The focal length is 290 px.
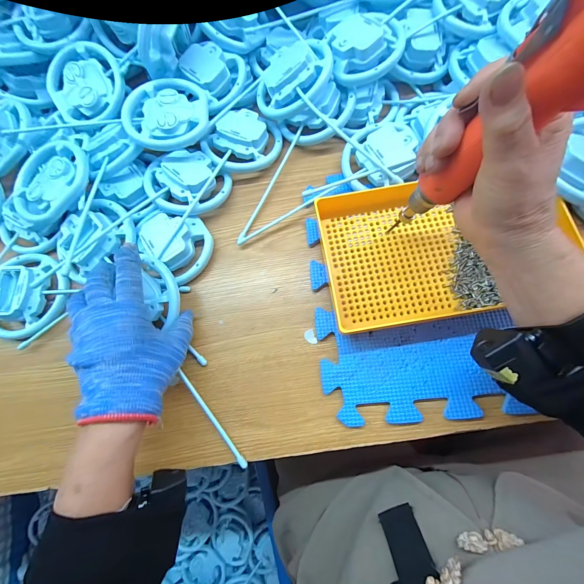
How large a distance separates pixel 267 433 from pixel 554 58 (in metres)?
0.33

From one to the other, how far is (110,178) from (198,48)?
209mm

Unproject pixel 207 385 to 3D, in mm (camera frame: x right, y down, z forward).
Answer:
(-91, 101, 306)

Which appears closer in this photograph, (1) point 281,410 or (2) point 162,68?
(1) point 281,410

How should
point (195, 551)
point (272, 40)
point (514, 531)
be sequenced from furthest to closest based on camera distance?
point (195, 551), point (272, 40), point (514, 531)

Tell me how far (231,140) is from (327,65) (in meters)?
0.14

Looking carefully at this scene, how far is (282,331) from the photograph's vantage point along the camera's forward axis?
31.7 centimetres

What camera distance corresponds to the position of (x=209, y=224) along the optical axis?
0.36m

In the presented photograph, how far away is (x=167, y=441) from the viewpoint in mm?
292

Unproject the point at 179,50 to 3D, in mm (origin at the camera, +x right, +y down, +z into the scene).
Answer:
(-151, -325, 384)

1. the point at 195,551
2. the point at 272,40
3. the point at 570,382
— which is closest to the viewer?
the point at 570,382

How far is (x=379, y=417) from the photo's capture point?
11.15 inches

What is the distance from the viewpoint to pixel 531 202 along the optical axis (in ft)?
0.59

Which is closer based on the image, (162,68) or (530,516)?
(530,516)

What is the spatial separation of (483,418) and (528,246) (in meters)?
0.18

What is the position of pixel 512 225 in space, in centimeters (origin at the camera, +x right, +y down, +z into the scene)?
(14.7, -4.4, 19.0)

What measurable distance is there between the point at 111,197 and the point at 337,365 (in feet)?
1.14

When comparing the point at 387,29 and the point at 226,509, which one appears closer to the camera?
the point at 387,29

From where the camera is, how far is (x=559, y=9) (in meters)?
0.13

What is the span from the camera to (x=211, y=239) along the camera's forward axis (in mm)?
351

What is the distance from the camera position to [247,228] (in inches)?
13.97

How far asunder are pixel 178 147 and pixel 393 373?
36.2 cm

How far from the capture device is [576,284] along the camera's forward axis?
19.0 cm
